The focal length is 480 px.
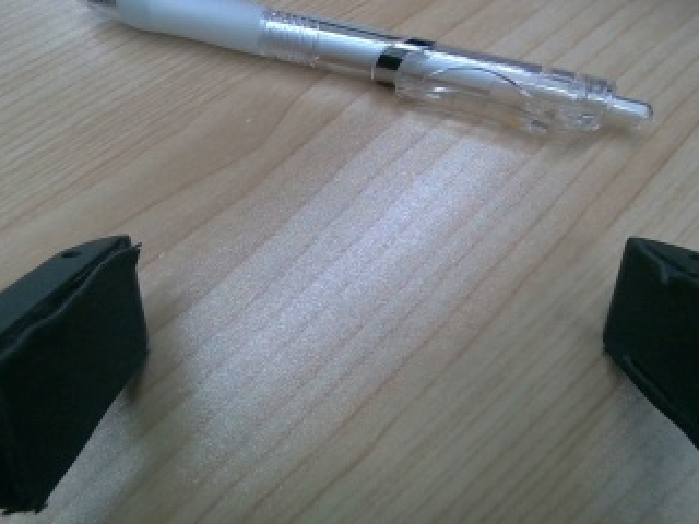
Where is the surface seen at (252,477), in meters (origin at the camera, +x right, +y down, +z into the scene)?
(-0.018, 0.039, 0.086)

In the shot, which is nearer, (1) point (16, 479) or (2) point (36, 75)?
(1) point (16, 479)

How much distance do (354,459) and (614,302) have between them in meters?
0.055

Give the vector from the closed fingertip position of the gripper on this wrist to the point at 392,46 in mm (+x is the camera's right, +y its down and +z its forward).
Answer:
(1, -54, 3)

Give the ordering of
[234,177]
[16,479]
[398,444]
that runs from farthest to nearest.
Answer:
1. [234,177]
2. [398,444]
3. [16,479]

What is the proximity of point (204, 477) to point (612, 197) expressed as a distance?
0.106m

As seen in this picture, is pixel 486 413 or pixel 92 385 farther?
pixel 486 413

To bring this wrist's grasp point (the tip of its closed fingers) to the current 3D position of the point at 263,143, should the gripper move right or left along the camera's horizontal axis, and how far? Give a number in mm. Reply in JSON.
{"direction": "left", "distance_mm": 30}

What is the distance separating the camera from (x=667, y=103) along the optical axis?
12.2 centimetres

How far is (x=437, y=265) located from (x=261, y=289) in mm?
38

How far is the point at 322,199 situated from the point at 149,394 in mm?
54

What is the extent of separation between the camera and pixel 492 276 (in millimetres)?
102

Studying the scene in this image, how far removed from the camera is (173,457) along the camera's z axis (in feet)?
0.285

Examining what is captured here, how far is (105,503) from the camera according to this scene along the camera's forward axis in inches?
3.29

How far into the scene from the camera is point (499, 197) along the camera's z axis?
0.110 m

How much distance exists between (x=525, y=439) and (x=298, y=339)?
48mm

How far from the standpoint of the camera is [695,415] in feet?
0.232

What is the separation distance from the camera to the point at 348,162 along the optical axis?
11.3cm

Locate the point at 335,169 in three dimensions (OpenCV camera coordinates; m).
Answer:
(-0.003, -0.022, 0.112)

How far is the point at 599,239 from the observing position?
106 mm

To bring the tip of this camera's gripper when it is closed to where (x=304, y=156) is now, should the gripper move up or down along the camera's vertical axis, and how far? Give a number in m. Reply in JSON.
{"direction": "up", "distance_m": 0.027}

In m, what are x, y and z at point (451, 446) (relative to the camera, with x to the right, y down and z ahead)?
(0.019, 0.035, 0.089)

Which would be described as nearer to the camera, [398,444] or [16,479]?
[16,479]

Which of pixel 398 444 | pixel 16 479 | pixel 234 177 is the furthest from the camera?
pixel 234 177

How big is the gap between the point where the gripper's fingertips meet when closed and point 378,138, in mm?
32

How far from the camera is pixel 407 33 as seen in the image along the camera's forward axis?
0.129m
